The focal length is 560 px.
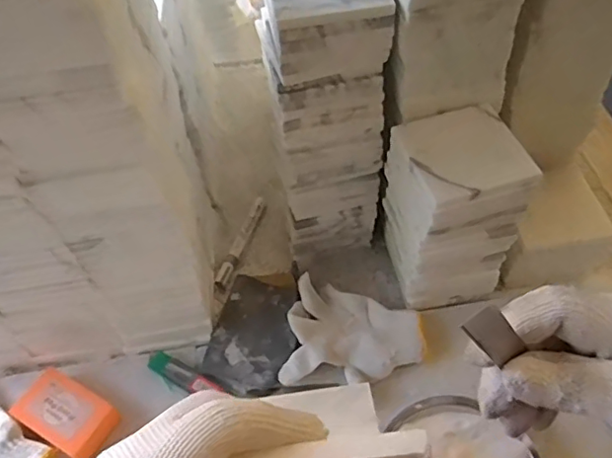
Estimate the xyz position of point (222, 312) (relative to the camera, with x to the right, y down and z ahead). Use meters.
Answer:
(-0.100, 0.100, 0.676)

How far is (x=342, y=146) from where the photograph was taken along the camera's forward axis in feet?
1.864

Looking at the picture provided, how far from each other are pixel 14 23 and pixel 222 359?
40.4cm

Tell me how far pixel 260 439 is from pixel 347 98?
14.72 inches

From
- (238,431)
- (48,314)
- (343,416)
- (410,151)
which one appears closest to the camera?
(238,431)

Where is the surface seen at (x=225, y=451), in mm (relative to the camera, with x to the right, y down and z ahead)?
(-32, 88, 223)

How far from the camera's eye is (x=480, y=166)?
50.8 centimetres

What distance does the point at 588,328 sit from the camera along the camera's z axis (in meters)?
0.266

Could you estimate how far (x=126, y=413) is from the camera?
1.971 feet

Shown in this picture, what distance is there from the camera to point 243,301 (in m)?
0.685

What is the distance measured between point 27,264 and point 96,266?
0.194 feet

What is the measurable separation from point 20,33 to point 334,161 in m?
0.319

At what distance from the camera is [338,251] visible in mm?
719

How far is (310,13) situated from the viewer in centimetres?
47.0

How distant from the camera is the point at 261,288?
70.0 cm

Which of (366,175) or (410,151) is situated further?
(366,175)

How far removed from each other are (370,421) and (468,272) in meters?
0.295

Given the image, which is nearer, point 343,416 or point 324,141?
point 343,416

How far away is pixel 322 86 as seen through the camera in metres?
0.522

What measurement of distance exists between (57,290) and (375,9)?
39.6cm

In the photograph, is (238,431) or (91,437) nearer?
(238,431)

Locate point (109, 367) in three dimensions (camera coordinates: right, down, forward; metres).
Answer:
(-0.225, 0.159, 0.644)

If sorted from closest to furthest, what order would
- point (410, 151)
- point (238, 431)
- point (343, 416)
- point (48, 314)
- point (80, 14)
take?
1. point (238, 431)
2. point (80, 14)
3. point (343, 416)
4. point (410, 151)
5. point (48, 314)
